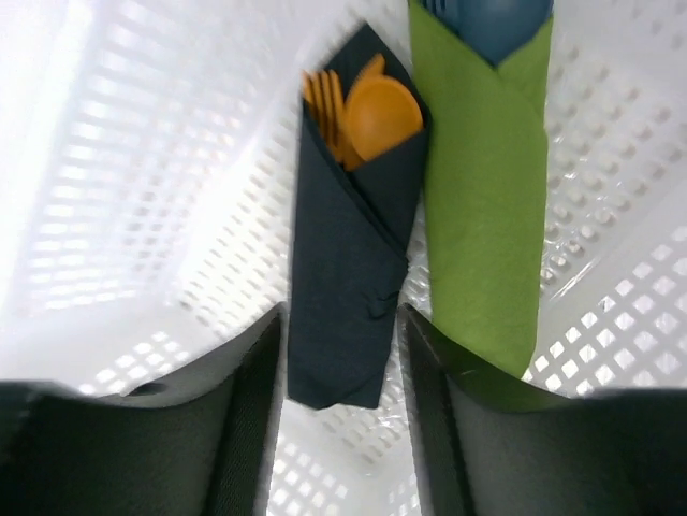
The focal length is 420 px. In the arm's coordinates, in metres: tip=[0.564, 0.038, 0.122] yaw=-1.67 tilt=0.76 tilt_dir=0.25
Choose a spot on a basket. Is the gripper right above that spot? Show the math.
Basket: pixel (141, 194)
Going straight down, the gripper lands at: (388, 269)
Error right in the picture: about -0.141 m
Error up in the picture: about 0.038 m
Picture right, in the arm's axes = (cos(yaw), sin(yaw)) = (cos(-1.67), sin(-1.67)) = (-0.099, -0.995)
Picture up, in the arm's axes = (-sin(yaw), cos(yaw)) = (0.995, -0.099)
Move = error right * picture right + error up * picture up = -0.141 * (-0.099, -0.995) + 0.038 * (0.995, -0.099) = (0.052, 0.137) m
Target = tip + move = (0.564, 0.038) + (0.052, 0.137) = (0.616, 0.175) m
Distance to move = sqrt(0.052^2 + 0.137^2) = 0.147 m
Lined up (within 0.02 m)? 0.147 >= 0.02, so no
